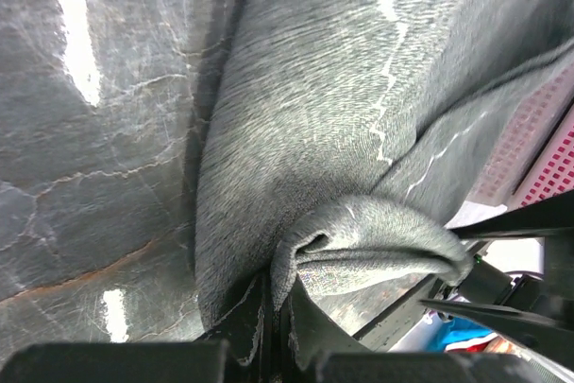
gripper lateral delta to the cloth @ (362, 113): right: 3.0 cm
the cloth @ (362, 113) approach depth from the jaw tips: 3.5 cm
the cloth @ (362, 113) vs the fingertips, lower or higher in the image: higher
